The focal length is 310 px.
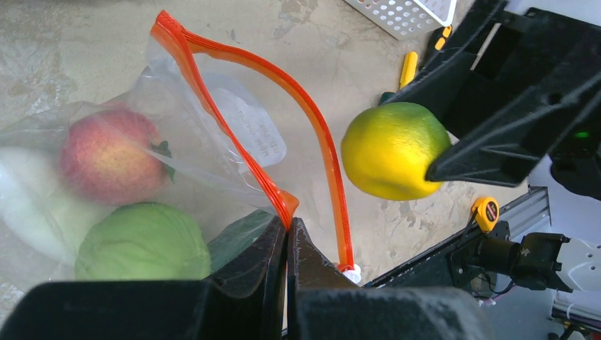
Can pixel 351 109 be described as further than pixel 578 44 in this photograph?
Yes

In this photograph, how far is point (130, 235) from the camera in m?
0.212

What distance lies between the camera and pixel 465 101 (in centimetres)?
24.2

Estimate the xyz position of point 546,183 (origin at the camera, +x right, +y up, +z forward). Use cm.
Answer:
(58.3, -2.8, 72.9)

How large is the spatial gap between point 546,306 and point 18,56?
1038 mm

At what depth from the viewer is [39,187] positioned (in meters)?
0.224

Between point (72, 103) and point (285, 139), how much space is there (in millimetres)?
222

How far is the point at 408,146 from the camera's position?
0.615ft

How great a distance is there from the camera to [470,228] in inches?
23.02

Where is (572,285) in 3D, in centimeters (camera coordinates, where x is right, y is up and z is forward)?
(39.2, -16.7, 44.3)

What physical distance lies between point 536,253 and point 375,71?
0.389 meters

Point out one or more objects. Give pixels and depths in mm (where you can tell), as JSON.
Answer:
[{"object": "zipper", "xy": [319, 134]}, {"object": "cabbage", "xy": [142, 241], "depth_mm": 214}, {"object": "zip-top bag", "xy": [234, 134]}, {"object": "citrus", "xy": [394, 151], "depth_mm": 189}]

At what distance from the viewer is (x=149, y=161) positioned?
22.4cm

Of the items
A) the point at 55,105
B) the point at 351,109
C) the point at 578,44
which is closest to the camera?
the point at 578,44

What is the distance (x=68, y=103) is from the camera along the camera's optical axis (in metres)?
0.280

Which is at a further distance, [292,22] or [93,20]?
[292,22]

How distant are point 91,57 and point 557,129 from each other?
0.383 meters

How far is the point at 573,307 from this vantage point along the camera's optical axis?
72.6 centimetres
